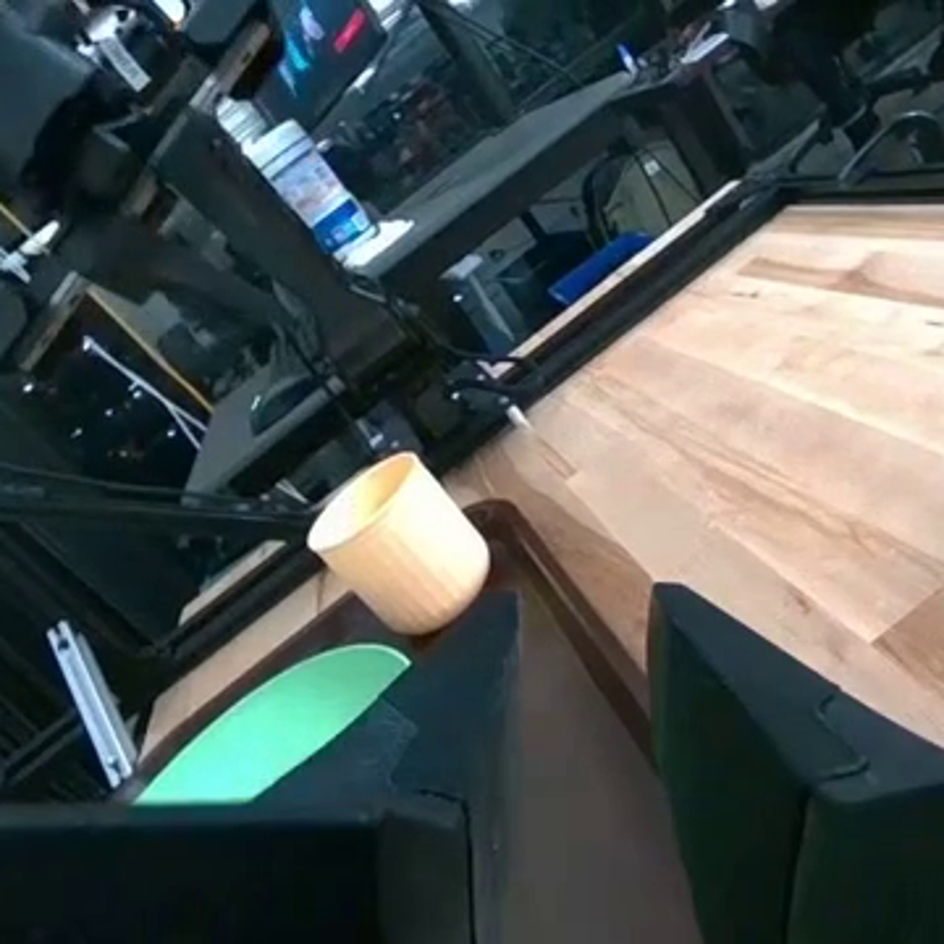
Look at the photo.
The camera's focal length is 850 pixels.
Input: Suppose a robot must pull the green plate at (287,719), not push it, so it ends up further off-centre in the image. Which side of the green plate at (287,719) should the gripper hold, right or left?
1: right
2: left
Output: 2
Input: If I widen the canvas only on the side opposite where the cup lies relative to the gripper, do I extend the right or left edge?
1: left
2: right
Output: 2
